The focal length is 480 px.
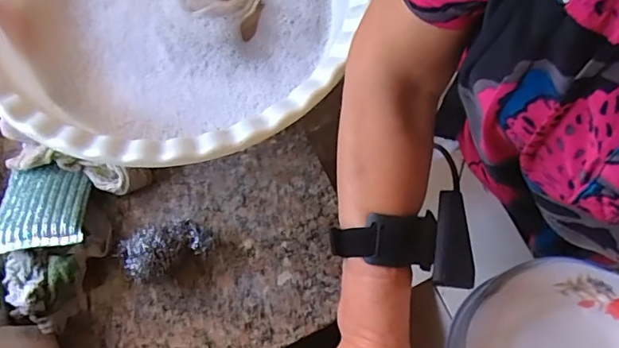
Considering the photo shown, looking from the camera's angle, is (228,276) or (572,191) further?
(228,276)

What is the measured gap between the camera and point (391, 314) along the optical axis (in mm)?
334

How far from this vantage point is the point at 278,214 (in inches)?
19.63

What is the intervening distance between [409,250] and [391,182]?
59mm

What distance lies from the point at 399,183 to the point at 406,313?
0.093 meters

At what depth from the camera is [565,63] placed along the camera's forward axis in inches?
8.11

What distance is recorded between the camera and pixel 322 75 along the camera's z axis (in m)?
0.404

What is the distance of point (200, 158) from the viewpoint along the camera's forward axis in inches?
15.03

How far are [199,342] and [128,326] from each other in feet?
0.232

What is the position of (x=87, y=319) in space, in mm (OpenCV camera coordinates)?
(-215, 142, 467)

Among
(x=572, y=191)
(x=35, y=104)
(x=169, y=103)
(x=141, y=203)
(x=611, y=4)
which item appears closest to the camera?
(x=611, y=4)

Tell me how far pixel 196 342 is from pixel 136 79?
0.262m

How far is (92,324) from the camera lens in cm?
46.5

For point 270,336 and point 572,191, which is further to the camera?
point 270,336

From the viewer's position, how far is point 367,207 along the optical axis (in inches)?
13.39

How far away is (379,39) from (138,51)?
284mm

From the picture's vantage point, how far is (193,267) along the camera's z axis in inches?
18.90

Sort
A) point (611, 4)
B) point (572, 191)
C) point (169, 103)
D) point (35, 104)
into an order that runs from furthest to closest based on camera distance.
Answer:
point (169, 103) → point (35, 104) → point (572, 191) → point (611, 4)

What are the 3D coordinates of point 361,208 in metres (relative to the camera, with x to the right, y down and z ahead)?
(0.037, 0.025, 0.342)

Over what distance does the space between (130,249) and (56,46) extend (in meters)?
0.214

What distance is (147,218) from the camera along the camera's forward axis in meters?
0.497

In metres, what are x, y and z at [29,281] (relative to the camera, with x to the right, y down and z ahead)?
(-0.256, 0.098, 0.438)

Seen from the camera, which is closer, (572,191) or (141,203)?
(572,191)
